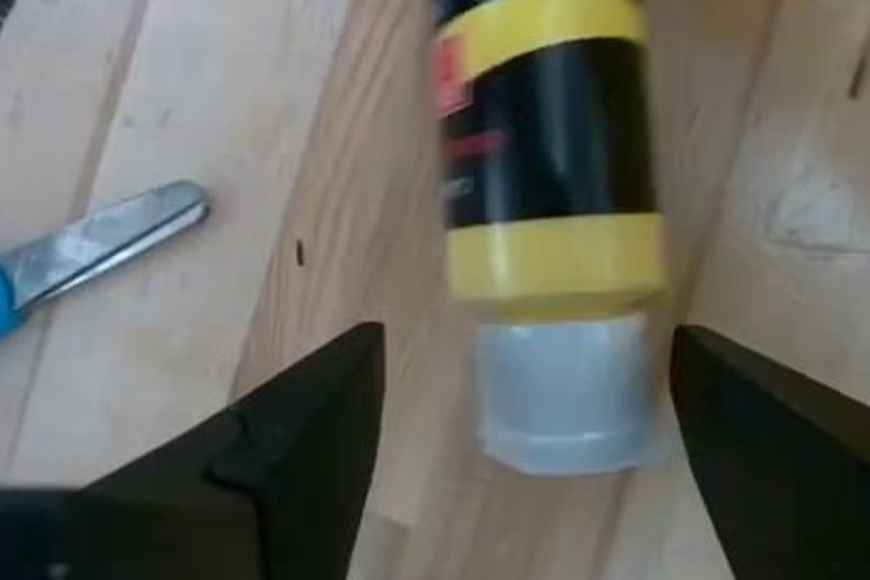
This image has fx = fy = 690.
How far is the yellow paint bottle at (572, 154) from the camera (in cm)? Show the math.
True size ~ 2.8 cm
Edge pixels: (447, 164), (649, 149)
Size in the image = sqrt((649 - 447)**2 + (164 - 149)**2) = 203 px
Distance = focal length * true size / size in the image = 690 * 2.8 / 203 = 9.5 cm
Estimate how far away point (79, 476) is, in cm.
14.4
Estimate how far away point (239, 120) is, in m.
0.140
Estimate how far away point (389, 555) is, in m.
0.131
